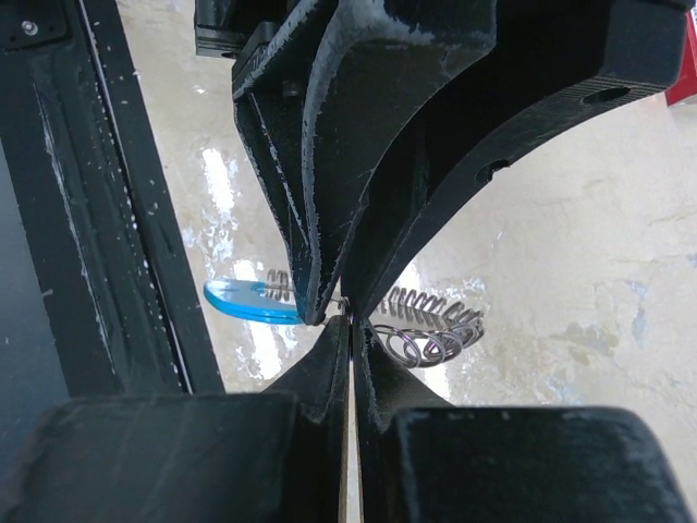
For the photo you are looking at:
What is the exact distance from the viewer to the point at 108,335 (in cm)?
44.1

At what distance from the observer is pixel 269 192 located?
0.464 feet

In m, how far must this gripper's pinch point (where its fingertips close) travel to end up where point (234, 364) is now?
0.34

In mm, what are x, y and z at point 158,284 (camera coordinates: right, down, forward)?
(-209, 18, 449)

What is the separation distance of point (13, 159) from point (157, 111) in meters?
0.15

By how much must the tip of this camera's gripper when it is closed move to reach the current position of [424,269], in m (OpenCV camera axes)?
(0.072, -0.016, 0.304)

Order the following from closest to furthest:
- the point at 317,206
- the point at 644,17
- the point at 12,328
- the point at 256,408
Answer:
the point at 256,408 → the point at 644,17 → the point at 317,206 → the point at 12,328

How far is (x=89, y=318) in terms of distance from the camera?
43.9cm

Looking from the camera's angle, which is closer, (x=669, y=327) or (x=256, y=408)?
(x=256, y=408)

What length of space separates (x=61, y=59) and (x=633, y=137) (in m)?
0.62

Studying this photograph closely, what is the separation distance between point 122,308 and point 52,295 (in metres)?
0.07

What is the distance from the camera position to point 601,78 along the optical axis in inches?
2.83

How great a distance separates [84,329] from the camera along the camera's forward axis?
0.44 metres

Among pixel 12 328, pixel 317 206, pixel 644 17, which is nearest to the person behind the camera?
pixel 644 17

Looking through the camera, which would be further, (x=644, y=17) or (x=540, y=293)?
(x=540, y=293)

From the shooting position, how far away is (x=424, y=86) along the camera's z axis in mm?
72

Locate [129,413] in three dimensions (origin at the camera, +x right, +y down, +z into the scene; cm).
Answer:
(-1.8, 1.1, 3.3)

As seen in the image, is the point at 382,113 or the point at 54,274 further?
the point at 54,274

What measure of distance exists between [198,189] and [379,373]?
41.4cm

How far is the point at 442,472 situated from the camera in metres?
0.03

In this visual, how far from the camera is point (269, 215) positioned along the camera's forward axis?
0.45 metres

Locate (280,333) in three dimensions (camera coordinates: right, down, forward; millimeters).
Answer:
(-80, 69, 450)

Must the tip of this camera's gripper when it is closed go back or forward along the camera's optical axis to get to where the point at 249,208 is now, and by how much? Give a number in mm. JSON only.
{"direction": "forward", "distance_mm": 302}

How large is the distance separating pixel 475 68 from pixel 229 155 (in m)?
0.41

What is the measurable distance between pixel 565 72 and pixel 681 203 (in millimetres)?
500

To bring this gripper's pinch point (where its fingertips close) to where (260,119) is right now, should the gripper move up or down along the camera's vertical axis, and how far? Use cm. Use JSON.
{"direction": "up", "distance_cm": 6.2}

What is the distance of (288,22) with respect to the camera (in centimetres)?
8.2
